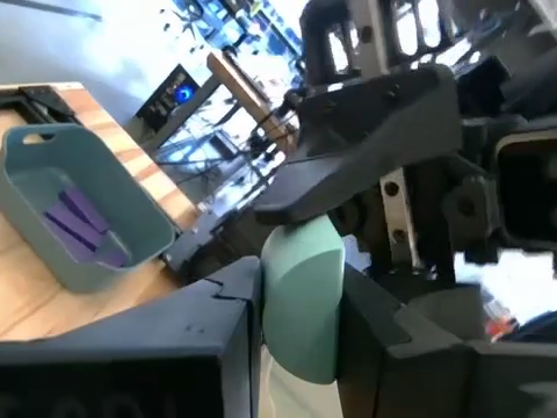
<question>As seen in the photo, which lies farther from the camera: the dark teal tray located at (26, 174) or the surface at (201, 142)? Use a full sentence.</question>
<answer>In this photo, of the dark teal tray located at (26, 174) and the surface at (201, 142), the more distant one is the surface at (201, 142).</answer>
<question>What's farther from the viewpoint: the surface at (21, 188) or the surface at (505, 127)? Use a full sentence.</question>
<answer>Looking at the surface at (21, 188) and the surface at (505, 127), the one further back is the surface at (21, 188).</answer>
<question>How do the surface at (527, 173) and the surface at (136, 276) compare, which is closer to the camera? Use a full sentence.</question>
<answer>From the camera's viewpoint, the closer of the surface at (527, 173) and the surface at (136, 276) is the surface at (527, 173).</answer>
<question>Is the surface at (124, 31) set back farther from the camera than the surface at (199, 165)?</question>
<answer>yes</answer>
<question>In the actual world, the dark teal tray located at (26, 174) is how far from the surface at (201, 142)? Use a full sentence.</question>
<answer>Between the dark teal tray located at (26, 174) and the surface at (201, 142), the distance is 226.6 centimeters.</answer>
